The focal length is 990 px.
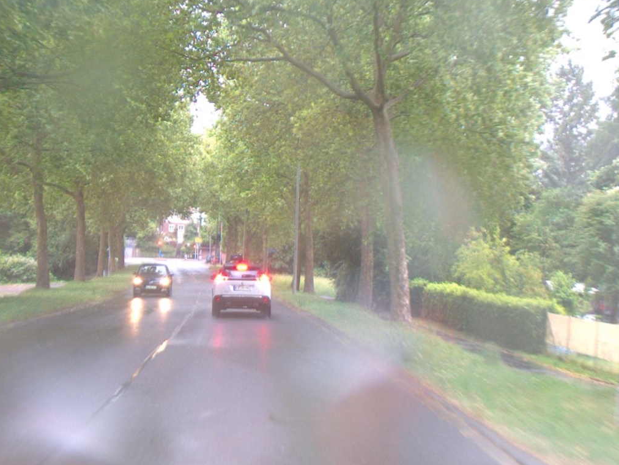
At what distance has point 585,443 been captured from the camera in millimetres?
8249

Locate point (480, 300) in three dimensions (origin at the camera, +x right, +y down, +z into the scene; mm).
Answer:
(7433, 2820, 43164)

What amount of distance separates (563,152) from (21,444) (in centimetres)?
7107

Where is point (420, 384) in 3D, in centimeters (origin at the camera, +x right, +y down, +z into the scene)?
(143, 187, 1277)

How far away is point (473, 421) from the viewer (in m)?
9.76

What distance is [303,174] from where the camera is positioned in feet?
183

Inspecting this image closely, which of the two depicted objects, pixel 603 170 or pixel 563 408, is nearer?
pixel 563 408

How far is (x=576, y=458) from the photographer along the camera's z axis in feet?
25.7

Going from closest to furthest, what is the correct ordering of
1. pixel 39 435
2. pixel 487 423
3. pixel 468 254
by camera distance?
pixel 39 435
pixel 487 423
pixel 468 254

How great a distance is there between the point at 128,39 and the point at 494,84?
11.4 m

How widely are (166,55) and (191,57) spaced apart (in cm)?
151

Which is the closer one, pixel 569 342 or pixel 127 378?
pixel 127 378

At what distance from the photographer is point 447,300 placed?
4977 centimetres

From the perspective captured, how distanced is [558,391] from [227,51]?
15891 mm

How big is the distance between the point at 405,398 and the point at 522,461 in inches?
135

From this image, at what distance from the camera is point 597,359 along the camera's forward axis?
2983 cm

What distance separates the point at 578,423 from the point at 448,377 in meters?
3.53

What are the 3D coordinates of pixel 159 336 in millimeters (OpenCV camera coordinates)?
(-3004, 1981, 19616)

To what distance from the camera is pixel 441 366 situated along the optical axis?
548 inches

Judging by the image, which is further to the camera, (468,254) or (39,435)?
(468,254)

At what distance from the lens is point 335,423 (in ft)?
31.5

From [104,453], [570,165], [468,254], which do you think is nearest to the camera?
[104,453]

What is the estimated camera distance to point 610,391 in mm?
10821
